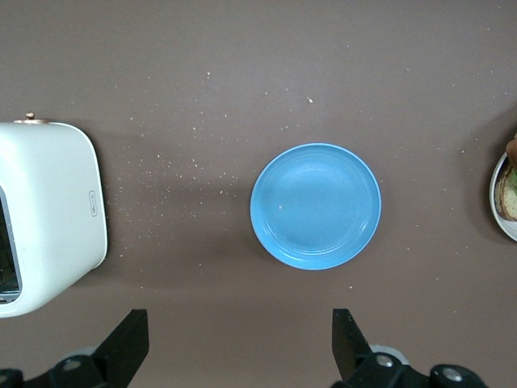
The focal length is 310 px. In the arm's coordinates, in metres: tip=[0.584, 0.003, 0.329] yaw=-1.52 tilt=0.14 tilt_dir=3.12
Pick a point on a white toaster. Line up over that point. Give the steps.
White toaster: pixel (52, 220)
Where the gripper would land: (256, 191)
Offset right in the picture ~ -0.237 m
Offset up in the picture ~ -0.007 m
Picture right, in the arm's axes = (cos(yaw), sin(yaw)) = (cos(-1.52), sin(-1.52)) = (0.051, -0.999)
Picture up, in the arm's axes = (-sin(yaw), cos(yaw)) = (0.999, 0.051)
Move = offset right * picture right + offset up * picture up = -0.237 * (0.051, -0.999) + (-0.007) * (0.999, 0.051) = (-0.019, 0.236) m
Target = tip + move = (0.584, 0.003) + (-0.019, 0.236) = (0.565, 0.239) m
Length of the move = sqrt((-0.019)**2 + 0.236**2) = 0.237 m
Lined up before the move (within 0.02 m)? 0.237 >= 0.02, so no
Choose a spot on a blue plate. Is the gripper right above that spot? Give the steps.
Blue plate: pixel (315, 210)
Where the gripper would land: (256, 191)
Offset right in the picture ~ 0.092 m
Offset up in the picture ~ -0.036 m
Picture right, in the arm's axes = (cos(yaw), sin(yaw)) = (cos(-1.52), sin(-1.52)) = (0.051, -0.999)
Picture up, in the arm's axes = (-sin(yaw), cos(yaw)) = (0.999, 0.051)
Move = offset right * picture right + offset up * picture up = 0.092 * (0.051, -0.999) + (-0.036) * (0.999, 0.051) = (-0.031, -0.094) m
Target = tip + move = (0.584, 0.003) + (-0.031, -0.094) = (0.553, -0.091) m
Length of the move = sqrt((-0.031)**2 + (-0.094)**2) = 0.099 m
Lined up (within 0.02 m)? 0.099 >= 0.02, so no
